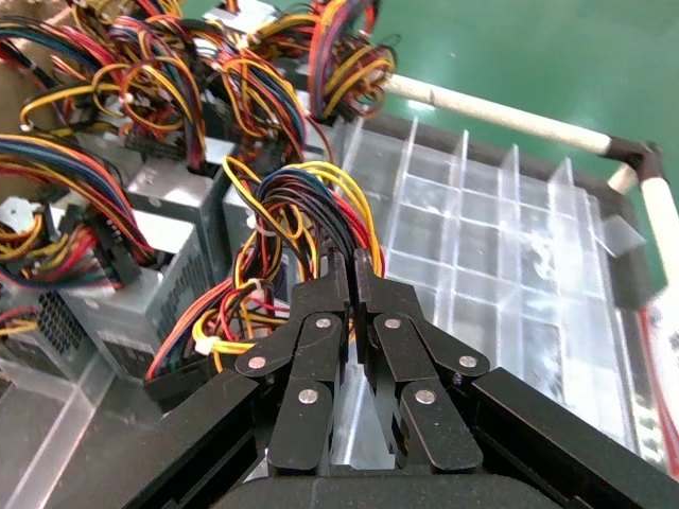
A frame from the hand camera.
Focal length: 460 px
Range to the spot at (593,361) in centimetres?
53.9 cm

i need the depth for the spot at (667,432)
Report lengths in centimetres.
48.6 cm

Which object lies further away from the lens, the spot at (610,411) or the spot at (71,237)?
the spot at (610,411)

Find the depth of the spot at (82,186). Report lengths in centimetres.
28.5 cm

